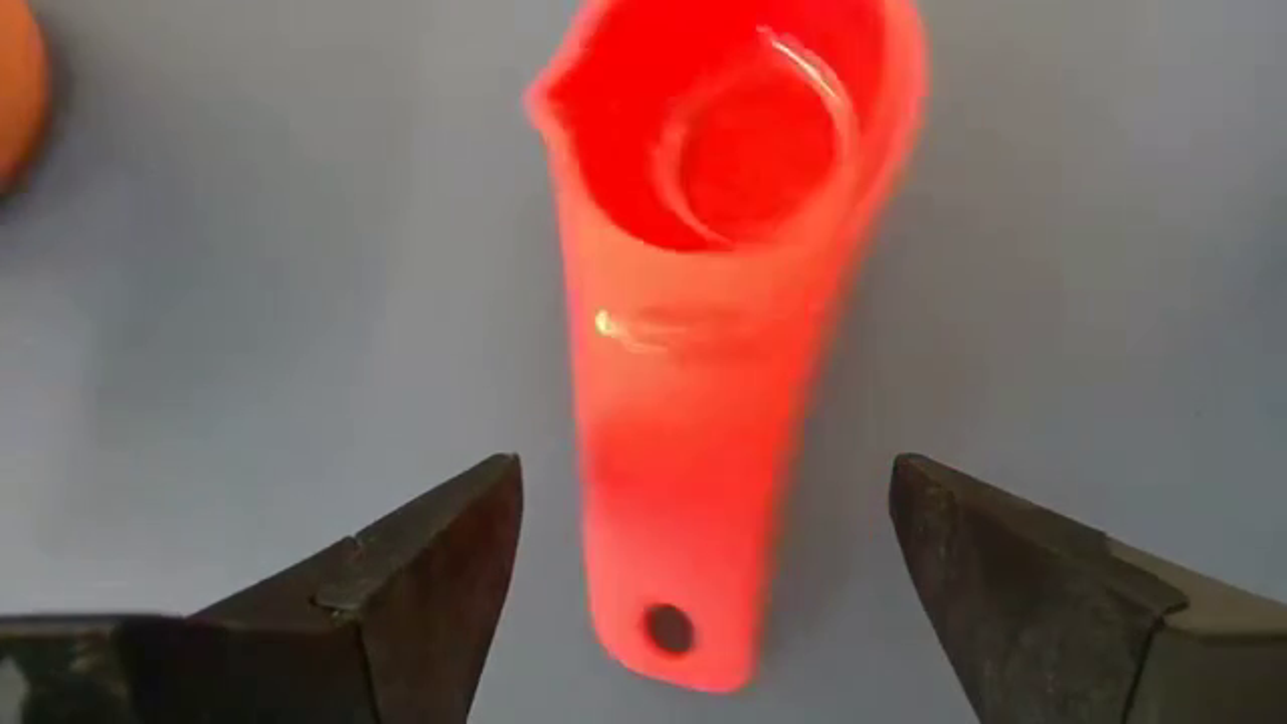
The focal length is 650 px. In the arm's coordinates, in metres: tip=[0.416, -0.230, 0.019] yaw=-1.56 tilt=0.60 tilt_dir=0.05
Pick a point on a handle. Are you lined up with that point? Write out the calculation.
Handle: at (674, 501)
Going straight down, the gripper lands at: (709, 482)
Gap right in the image ≈ -0.006 m
Gap up in the image ≈ -0.004 m
Image right, in the arm's axes = (cos(yaw), sin(yaw)) = (cos(-1.56), sin(-1.56)) = (0.011, -1.000)
Image up, in the arm's axes = (-sin(yaw), cos(yaw)) = (1.000, 0.011)
Move = gap right × image right + gap up × image up = -0.006 × (0.011, -1.000) + (-0.004) × (1.000, 0.011) = (-0.004, 0.006) m
Goal = tip + move = (0.416, -0.230) + (-0.004, 0.006) = (0.412, -0.224) m
Distance to move = √((-0.004)² + 0.006²) = 0.007 m
Lined up (within 0.02 m)? 0.007 < 0.02, so yes
